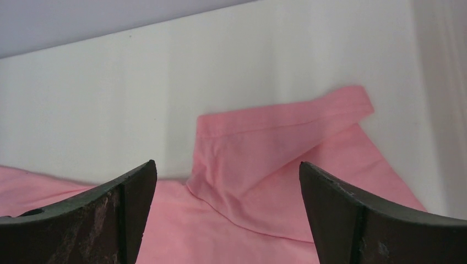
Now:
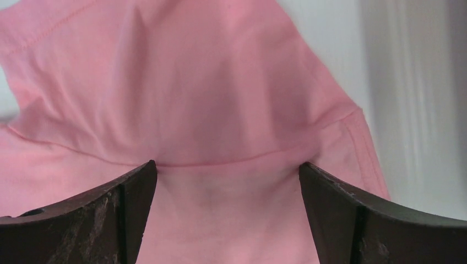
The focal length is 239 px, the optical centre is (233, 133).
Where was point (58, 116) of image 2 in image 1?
[211, 183]
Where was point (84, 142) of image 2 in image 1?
[222, 206]
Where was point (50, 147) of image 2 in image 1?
[200, 203]
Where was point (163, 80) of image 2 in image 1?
[285, 178]
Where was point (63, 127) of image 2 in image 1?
[211, 192]
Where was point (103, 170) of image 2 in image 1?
[229, 228]
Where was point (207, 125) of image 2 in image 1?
hidden
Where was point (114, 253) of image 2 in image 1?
on the gripper
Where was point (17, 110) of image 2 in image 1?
[190, 173]
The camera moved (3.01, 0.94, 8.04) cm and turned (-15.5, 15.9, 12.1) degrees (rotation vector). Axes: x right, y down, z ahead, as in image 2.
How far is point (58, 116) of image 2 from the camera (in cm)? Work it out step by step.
Match in image 1: (211, 183)
Lens distortion: small
With the camera's turn undone = (211, 183) rotated by (15.5, -15.9, -12.1) degrees = (147, 130)
Disparity in x = 147 - 58 = 89 px
Pixels from centre = 147 - 233 = -86 px
Depth = (focal length * move right - pixels from centre * move ahead) / disparity = (239 * 3.01 - (-86) * 8.04) / 89 = (719.39 - (-691.44)) / 89 = 1410.83 / 89 = 15.9 cm
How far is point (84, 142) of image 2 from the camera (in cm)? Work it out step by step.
Match in image 1: (222, 206)
Lens distortion: small
With the camera's turn undone = (222, 206) rotated by (15.5, -15.9, -12.1) degrees = (164, 149)
Disparity in x = 164 - 84 = 80 px
Pixels from centre = 164 - 233 = -69 px
Depth = (focal length * move right - pixels from centre * move ahead) / disparity = (239 * 3.01 - (-69) * 8.04) / 80 = (719.39 - (-554.76)) / 80 = 1274.15 / 80 = 15.9 cm
